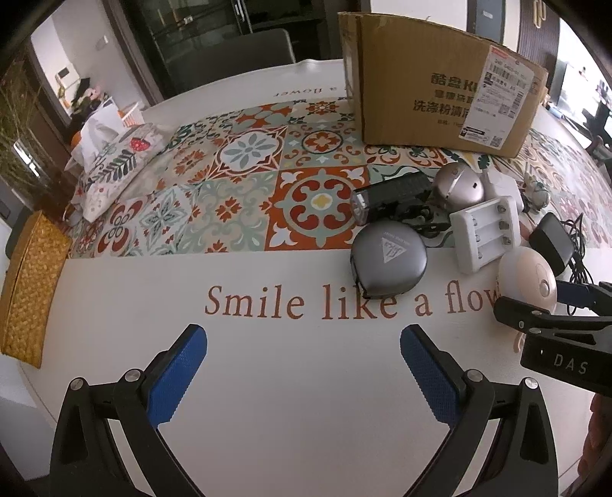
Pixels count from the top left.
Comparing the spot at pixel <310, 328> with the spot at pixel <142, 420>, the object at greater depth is the spot at pixel <310, 328>.
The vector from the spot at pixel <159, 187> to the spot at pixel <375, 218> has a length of 28.4 centimetres.
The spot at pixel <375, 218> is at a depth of 18.3 centimetres.
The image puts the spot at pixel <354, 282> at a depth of 17.0 centimetres.
